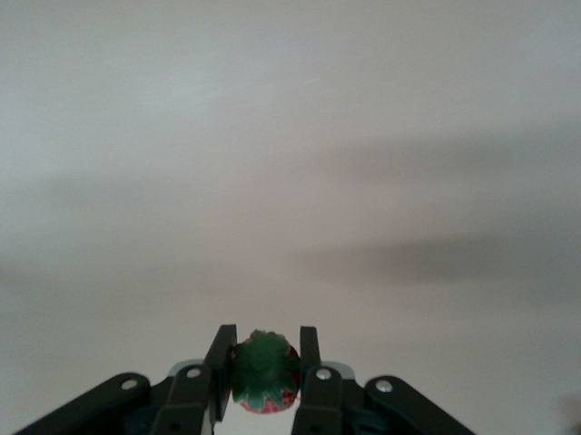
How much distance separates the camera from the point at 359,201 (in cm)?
29.0

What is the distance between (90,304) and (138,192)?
0.454 ft

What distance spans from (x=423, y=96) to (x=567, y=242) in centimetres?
16.6

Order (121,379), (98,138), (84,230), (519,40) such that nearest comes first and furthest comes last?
(121,379) < (519,40) < (98,138) < (84,230)

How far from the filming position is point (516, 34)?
24.1 cm

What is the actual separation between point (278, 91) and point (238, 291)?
0.597ft

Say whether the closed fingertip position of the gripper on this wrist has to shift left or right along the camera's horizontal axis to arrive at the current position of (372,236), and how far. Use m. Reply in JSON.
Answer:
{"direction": "right", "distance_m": 0.078}

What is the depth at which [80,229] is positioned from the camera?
0.33m

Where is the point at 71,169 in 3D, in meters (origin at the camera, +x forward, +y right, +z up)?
(0.316, -0.201, 0.045)

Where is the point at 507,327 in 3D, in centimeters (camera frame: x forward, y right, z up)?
(30.6, 18.9, -9.6)

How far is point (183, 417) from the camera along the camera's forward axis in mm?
90

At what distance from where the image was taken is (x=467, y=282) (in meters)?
0.30

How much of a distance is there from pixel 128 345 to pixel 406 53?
378 mm

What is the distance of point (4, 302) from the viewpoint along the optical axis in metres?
0.37

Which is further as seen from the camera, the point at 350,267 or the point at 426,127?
the point at 350,267

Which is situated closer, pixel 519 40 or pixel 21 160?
pixel 519 40

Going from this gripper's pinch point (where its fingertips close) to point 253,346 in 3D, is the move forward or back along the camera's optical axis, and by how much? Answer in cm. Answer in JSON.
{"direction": "back", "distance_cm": 2.2}

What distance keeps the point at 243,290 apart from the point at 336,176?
13.7cm

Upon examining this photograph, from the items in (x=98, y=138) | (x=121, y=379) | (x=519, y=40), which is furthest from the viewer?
(x=98, y=138)

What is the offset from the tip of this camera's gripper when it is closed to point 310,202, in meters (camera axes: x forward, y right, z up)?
(0.132, 0.025, 0.074)

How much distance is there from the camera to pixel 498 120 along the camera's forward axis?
0.847ft

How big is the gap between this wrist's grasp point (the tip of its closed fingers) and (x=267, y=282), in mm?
160

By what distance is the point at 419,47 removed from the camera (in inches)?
9.88

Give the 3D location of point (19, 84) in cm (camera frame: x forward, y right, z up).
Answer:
(29.9, -23.5, 11.5)

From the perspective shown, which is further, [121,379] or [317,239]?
[317,239]

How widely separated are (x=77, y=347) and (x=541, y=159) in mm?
474

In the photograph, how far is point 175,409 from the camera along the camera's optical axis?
94 mm
